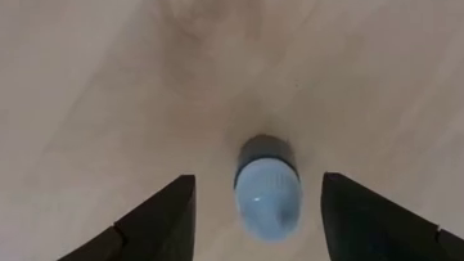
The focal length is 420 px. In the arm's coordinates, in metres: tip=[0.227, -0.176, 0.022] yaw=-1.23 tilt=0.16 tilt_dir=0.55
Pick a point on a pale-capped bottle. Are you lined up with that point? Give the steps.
Pale-capped bottle: at (267, 189)
Where the gripper would land: (244, 177)
Offset right in the picture ~ 0.006 m
Offset up in the picture ~ -0.002 m
Picture right, in the arm's axes = (cos(yaw), sin(yaw)) = (cos(-1.23), sin(-1.23)) = (0.334, -0.942)
Picture up, in the arm's axes = (-sin(yaw), cos(yaw)) = (0.942, 0.334)
Move = offset right * picture right + offset up * picture up = 0.006 * (0.334, -0.942) + (-0.002) * (0.942, 0.334) = (0.000, -0.006) m
Target = tip + move = (0.227, -0.176) + (0.000, -0.006) = (0.227, -0.182) m
Length of the move = sqrt(0.000**2 + (-0.006)**2) = 0.006 m
Lined up (within 0.02 m)? 0.006 < 0.02, so yes
